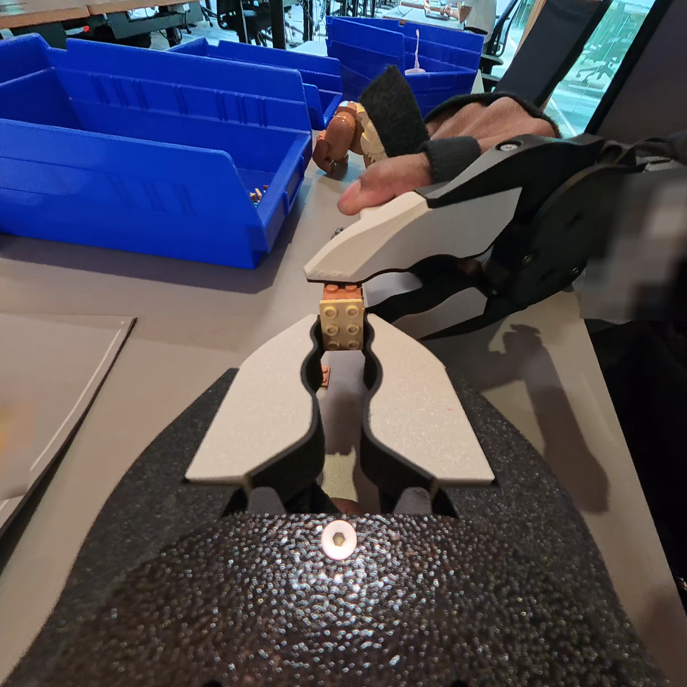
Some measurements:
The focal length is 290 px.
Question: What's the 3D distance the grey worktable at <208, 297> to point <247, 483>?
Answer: about 215 millimeters

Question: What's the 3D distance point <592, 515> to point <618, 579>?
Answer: about 29 millimeters

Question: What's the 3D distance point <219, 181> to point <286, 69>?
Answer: about 209 millimeters

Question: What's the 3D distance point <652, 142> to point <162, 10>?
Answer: about 3087 millimeters

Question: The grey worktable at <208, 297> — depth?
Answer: about 243 millimeters

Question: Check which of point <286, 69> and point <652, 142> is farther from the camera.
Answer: point <286, 69>

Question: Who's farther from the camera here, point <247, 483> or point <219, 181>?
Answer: point <219, 181>

